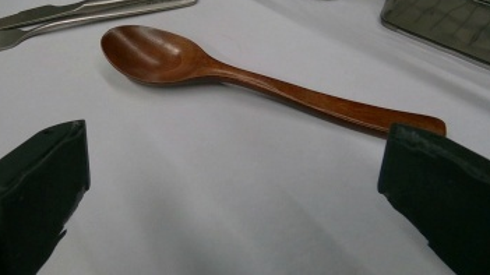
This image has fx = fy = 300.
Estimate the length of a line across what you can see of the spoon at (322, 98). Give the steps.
Physical size ≈ 17.6 cm
Edge pixels: (100, 43), (444, 129)
Size in pixels = √((444 - 100)² + (129 - 43)²) = 355 px
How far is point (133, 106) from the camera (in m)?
0.167
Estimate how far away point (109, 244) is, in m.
0.122
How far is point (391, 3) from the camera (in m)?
0.176
